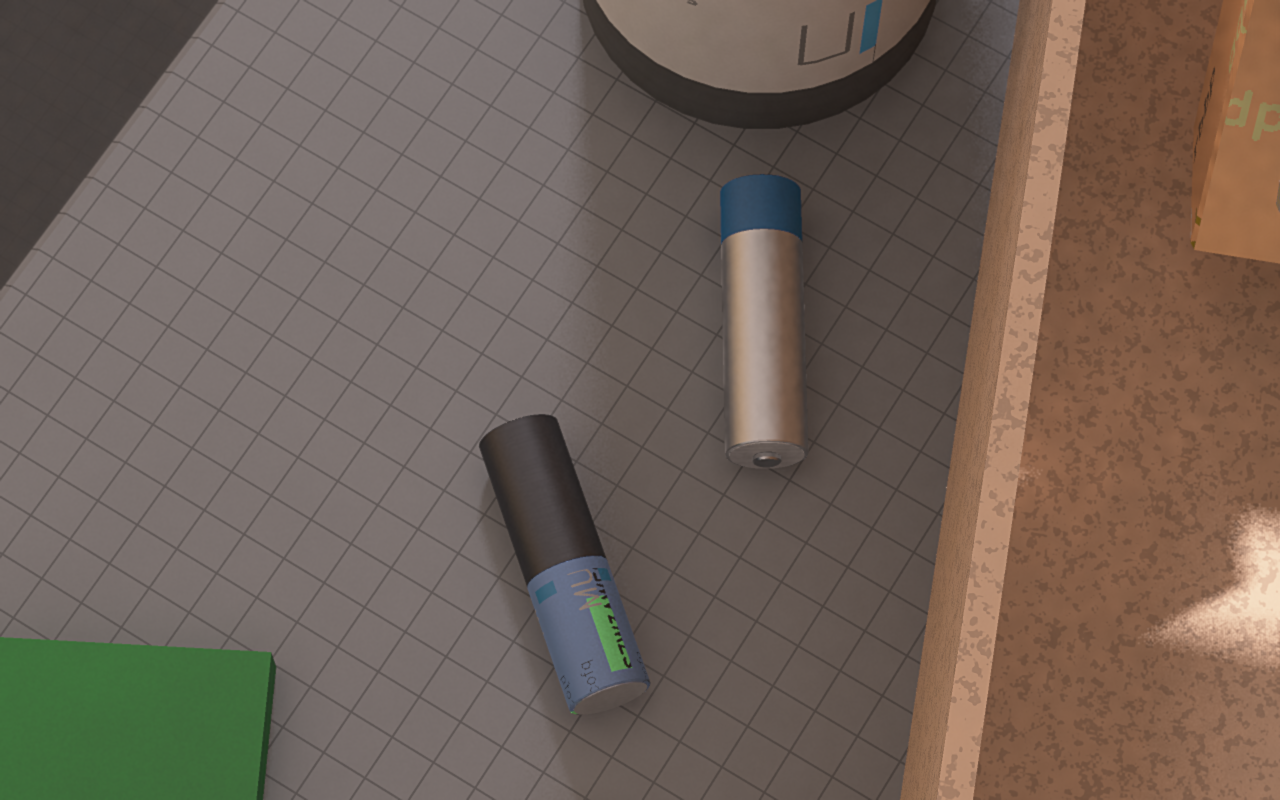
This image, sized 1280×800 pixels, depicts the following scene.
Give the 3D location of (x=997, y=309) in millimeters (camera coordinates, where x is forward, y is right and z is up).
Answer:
(482, 52, 13)

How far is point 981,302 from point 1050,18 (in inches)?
3.55

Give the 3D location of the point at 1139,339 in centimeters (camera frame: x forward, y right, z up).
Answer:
(57.5, 8.7, 1.1)

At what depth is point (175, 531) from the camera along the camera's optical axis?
565 mm

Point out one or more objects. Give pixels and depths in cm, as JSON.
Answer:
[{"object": "battery", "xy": [564, 564], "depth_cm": 54.8}]

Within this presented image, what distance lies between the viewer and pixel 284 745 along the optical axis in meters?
0.551

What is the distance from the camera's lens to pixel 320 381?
0.575 metres

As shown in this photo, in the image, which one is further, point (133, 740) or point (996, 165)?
point (996, 165)

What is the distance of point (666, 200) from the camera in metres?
0.587

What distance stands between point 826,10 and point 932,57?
0.050m

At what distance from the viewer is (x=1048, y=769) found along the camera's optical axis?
0.547 metres

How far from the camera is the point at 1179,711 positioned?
1.807 feet

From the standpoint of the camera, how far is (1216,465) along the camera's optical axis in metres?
0.566

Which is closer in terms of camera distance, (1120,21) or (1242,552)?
(1242,552)

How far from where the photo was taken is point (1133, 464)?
0.566 m

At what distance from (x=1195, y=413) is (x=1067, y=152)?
5.4 cm

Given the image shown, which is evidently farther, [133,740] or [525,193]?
[525,193]

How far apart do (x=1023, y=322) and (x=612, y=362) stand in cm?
13.9
